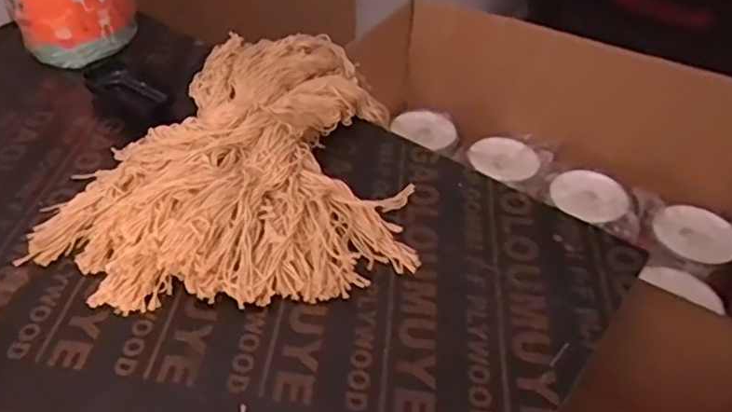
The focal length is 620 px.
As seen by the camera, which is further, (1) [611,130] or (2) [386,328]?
(1) [611,130]

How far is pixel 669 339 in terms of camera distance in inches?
28.38

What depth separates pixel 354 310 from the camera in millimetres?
484

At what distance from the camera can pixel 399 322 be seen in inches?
18.87

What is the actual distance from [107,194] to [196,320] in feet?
0.488

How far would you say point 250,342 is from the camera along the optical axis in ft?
1.498

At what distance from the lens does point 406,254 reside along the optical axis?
1.707ft

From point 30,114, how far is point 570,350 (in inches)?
22.97

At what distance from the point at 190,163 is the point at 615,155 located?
93.8 cm

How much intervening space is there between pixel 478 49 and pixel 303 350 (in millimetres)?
867

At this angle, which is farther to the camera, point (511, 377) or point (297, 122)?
point (297, 122)

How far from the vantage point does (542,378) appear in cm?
45.0

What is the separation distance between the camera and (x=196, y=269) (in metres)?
0.479

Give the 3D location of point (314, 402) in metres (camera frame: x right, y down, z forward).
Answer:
(-0.036, 0.131, 0.428)

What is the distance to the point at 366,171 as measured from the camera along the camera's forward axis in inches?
23.73

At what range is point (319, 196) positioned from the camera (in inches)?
21.19

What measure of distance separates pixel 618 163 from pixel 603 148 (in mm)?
48

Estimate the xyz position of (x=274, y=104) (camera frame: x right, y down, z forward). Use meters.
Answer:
(-0.086, -0.094, 0.573)

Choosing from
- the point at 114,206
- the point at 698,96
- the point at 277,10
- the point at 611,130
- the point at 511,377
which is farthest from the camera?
the point at 277,10

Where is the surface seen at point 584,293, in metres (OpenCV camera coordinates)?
(0.166, 0.066, 0.502)

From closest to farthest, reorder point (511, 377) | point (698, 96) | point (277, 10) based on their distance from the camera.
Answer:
point (511, 377)
point (698, 96)
point (277, 10)

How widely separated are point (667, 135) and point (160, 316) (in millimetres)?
952

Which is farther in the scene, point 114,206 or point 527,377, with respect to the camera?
point 114,206
